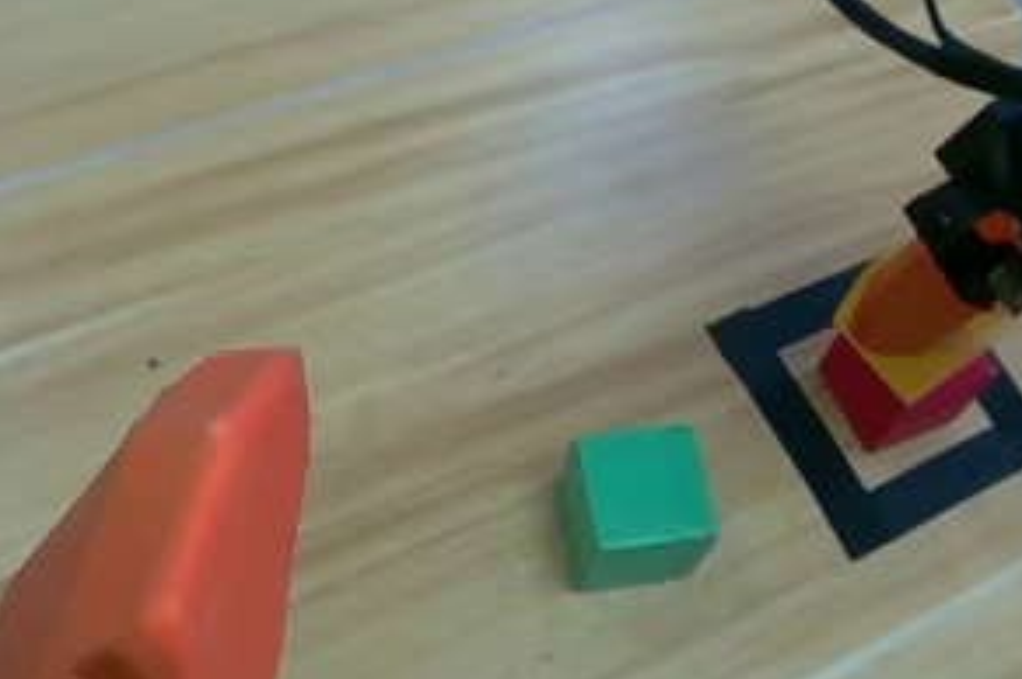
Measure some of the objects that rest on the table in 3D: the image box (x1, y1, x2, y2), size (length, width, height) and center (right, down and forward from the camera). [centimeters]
- green cube: [556, 424, 718, 592], [4.3, 4.2, 4.1], [3.9, 5.8, 45.5] cm

